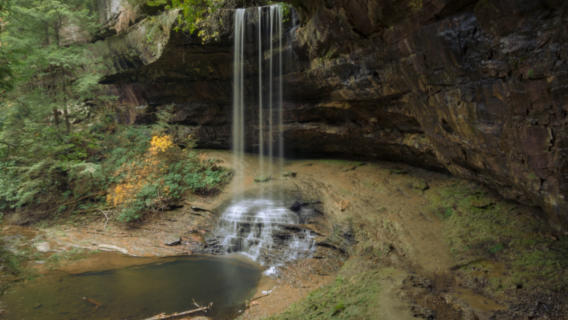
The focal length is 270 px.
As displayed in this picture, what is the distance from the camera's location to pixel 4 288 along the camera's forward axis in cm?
563

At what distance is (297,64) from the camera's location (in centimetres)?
1238

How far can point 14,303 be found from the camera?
6.98 metres

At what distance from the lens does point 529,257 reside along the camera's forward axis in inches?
222

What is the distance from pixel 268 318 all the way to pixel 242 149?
13.2 meters

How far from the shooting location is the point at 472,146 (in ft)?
21.3

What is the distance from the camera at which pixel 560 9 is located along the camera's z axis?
3723 millimetres

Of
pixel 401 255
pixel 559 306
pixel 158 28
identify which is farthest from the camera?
pixel 158 28

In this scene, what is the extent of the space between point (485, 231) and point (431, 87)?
4.11 metres

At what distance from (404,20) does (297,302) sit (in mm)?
7084

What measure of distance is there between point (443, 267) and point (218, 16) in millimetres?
12796

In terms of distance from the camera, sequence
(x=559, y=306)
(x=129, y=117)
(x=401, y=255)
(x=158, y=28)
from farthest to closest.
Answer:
(x=129, y=117) > (x=158, y=28) > (x=401, y=255) > (x=559, y=306)

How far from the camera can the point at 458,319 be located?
4362mm

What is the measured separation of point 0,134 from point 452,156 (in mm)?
16065

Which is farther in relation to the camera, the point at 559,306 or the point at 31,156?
the point at 31,156

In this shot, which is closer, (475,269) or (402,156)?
(475,269)

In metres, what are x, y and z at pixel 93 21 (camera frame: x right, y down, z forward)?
(-10.36, -7.49, 15.28)

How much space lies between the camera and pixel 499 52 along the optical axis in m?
4.77

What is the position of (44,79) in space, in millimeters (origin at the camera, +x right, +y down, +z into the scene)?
(-11694, -3903, 13723)

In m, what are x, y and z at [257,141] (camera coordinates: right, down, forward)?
(-1.62, -1.15, 16.89)

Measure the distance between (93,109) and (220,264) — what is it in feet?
39.3

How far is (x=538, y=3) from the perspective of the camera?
13.0ft

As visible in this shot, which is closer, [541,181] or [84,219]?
[541,181]
